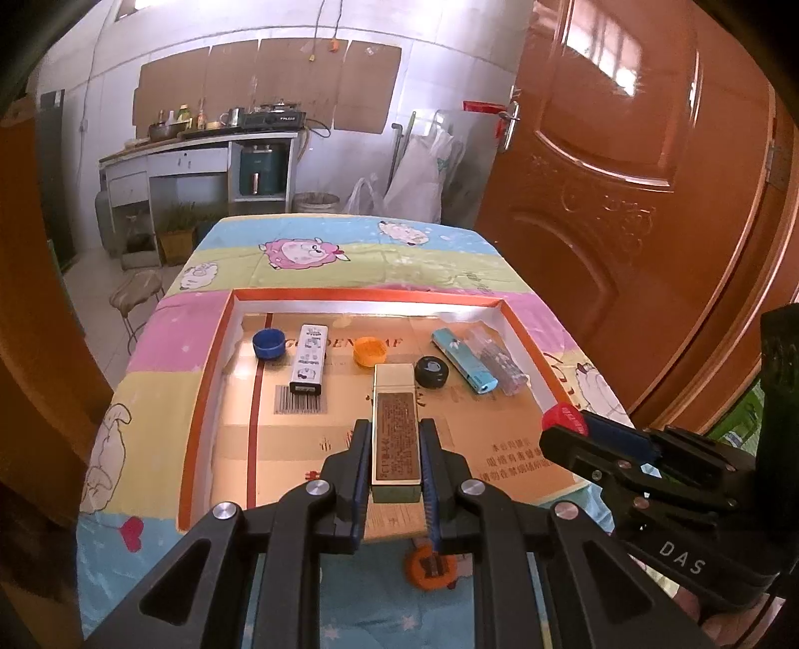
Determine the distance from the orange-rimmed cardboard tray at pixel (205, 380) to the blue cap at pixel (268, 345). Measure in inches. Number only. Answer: 3
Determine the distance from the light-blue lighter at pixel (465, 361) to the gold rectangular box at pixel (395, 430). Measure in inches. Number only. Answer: 7
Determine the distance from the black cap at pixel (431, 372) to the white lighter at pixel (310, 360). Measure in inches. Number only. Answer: 4
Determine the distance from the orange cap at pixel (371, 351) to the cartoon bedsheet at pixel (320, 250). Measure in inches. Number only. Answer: 9
